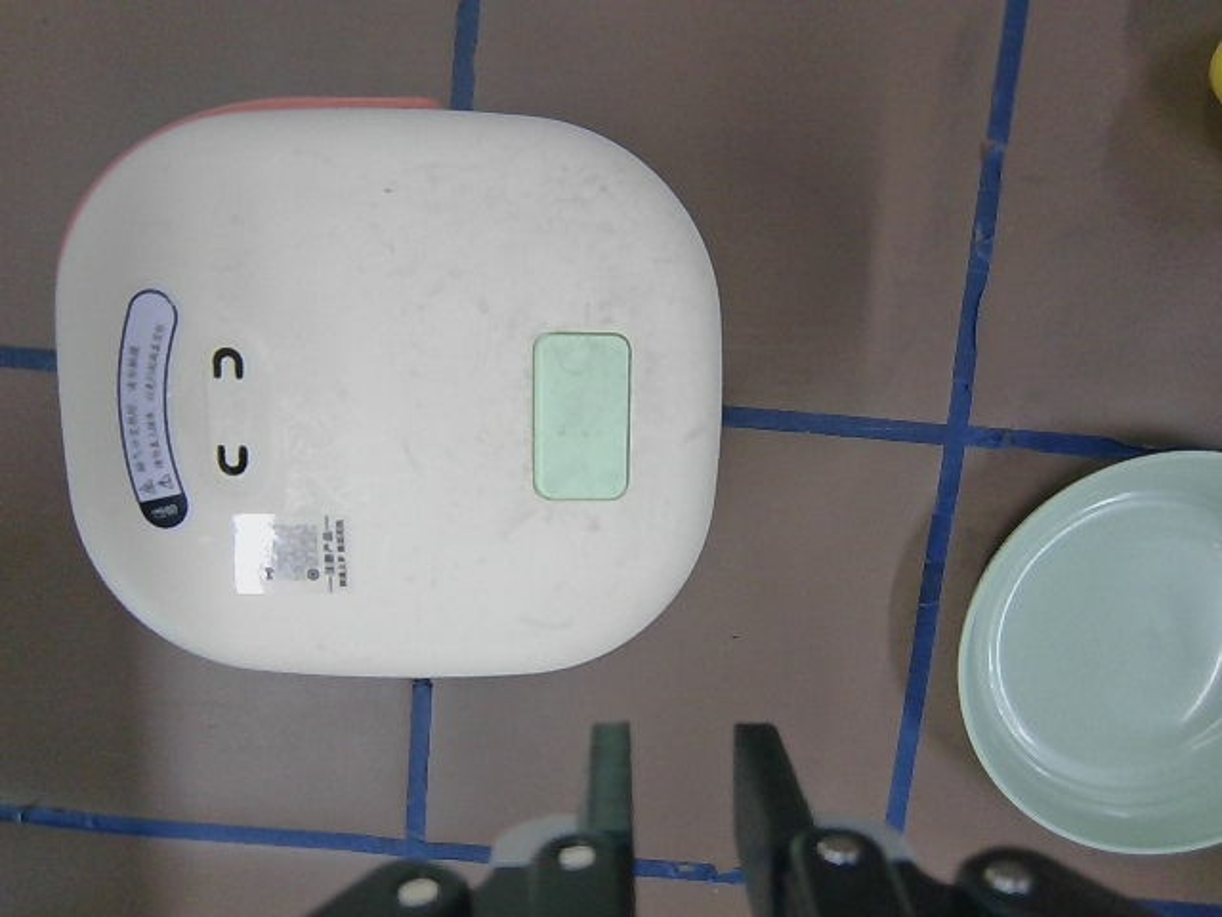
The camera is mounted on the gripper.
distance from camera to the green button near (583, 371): 23.3 centimeters
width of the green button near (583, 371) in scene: 2.5 centimeters
